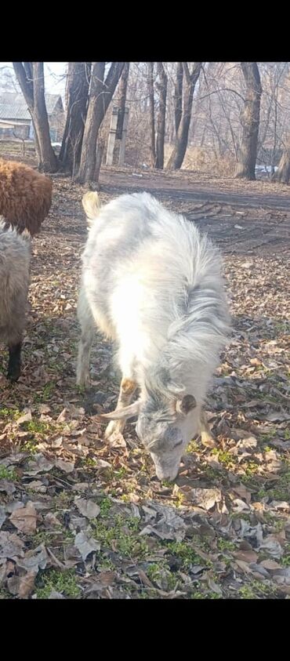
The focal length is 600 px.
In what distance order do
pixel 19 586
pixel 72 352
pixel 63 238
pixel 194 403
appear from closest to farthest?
pixel 19 586 < pixel 194 403 < pixel 72 352 < pixel 63 238

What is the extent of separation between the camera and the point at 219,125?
3319cm

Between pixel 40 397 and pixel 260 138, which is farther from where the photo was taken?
pixel 260 138

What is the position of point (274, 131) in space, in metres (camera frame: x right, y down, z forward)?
(5.99, -9.20, 27.59)

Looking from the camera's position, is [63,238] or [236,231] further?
[236,231]

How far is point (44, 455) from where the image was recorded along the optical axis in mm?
4387

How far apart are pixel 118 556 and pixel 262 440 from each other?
1.93 metres

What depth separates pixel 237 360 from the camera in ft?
21.6

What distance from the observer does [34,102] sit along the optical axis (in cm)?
1573

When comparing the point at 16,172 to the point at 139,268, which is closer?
the point at 139,268

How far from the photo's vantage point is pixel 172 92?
100 feet

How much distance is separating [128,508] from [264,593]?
1.06 m

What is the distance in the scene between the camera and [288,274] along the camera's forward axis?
10.6m

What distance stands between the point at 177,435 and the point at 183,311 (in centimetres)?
84

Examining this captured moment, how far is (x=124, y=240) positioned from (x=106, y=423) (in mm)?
1571

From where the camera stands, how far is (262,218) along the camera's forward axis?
51.6 ft

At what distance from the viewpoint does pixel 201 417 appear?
15.9 feet

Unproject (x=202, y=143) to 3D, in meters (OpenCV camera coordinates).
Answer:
(3.53, -11.49, 36.66)

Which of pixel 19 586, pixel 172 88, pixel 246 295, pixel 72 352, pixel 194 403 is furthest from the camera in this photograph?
pixel 172 88

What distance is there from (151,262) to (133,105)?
27760 mm

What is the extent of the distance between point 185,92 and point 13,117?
1152cm

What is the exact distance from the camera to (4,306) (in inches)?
212

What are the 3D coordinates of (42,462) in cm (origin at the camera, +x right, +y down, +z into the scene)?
(-74, 95, 429)
